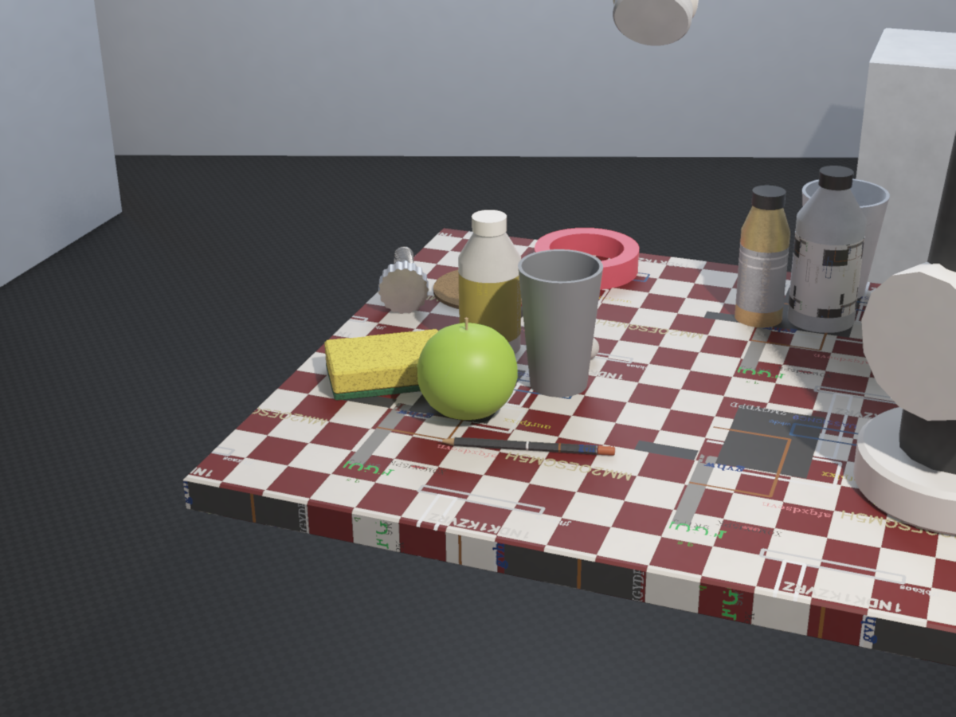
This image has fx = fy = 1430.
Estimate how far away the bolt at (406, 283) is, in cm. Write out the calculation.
True size ≈ 5.0 cm
Opposite edges: (384, 269), (427, 297)
Apparent size = √((427 - 384)² + (297 - 269)²) = 51 px
Distance = focal length · true size / apparent size = 1430 · 5.0 / 51 = 140.2 cm
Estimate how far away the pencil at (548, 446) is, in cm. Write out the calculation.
True size ≈ 14.1 cm
Opposite edges: (438, 440), (614, 451)
Apparent size = √((614 - 438)² + (451 - 440)²) = 176 px
Distance = focal length · true size / apparent size = 1430 · 14.1 / 176 = 114.6 cm
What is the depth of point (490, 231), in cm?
123.8
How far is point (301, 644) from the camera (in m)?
2.007
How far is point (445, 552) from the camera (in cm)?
104.7
